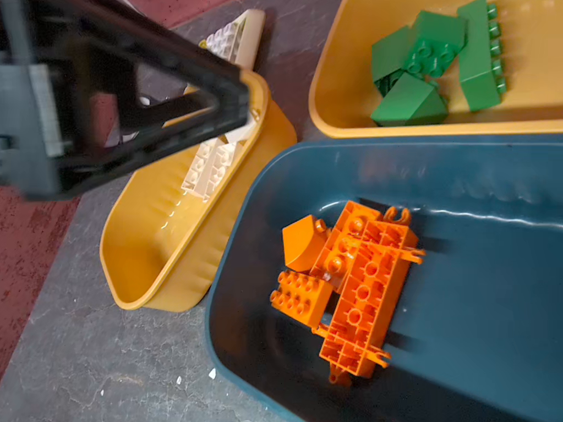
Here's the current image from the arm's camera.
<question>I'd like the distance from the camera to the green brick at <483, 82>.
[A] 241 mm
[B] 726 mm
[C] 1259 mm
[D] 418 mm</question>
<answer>[A]</answer>
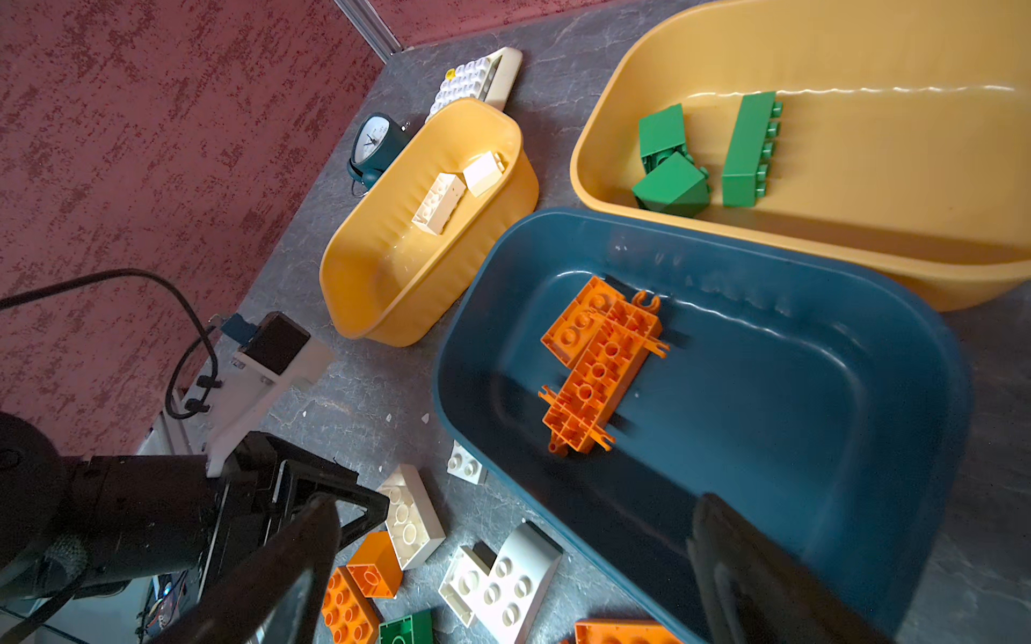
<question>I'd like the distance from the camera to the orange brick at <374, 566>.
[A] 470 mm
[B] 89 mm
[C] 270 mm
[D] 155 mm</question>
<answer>[C]</answer>
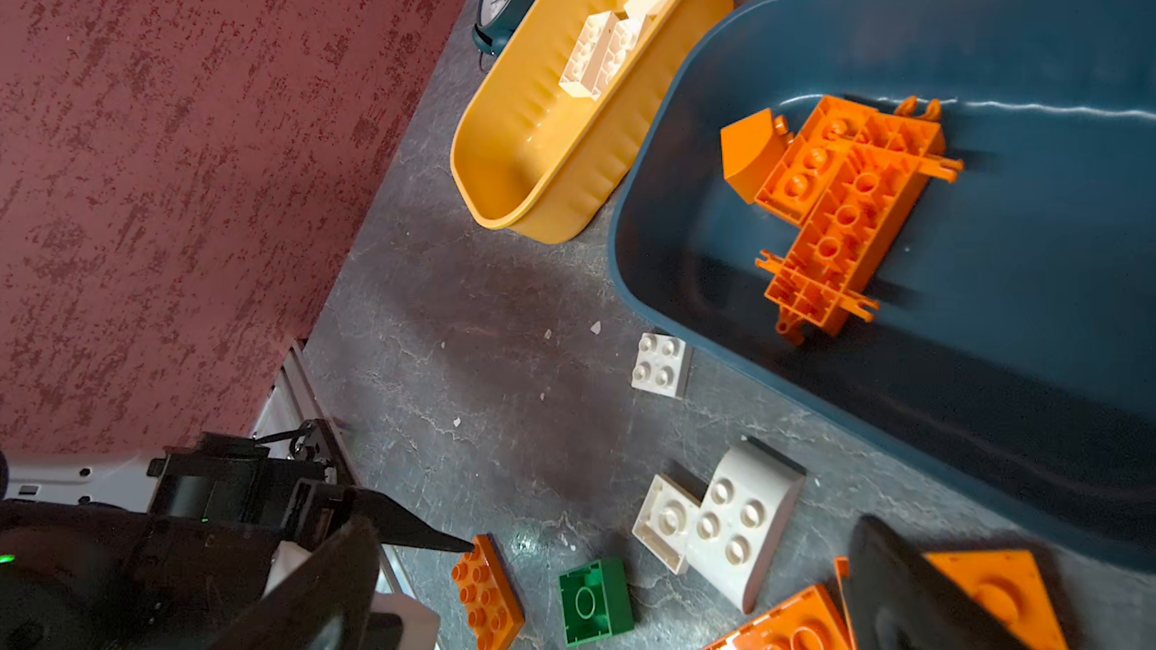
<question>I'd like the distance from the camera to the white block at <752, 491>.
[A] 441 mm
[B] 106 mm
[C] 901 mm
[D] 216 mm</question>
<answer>[D]</answer>
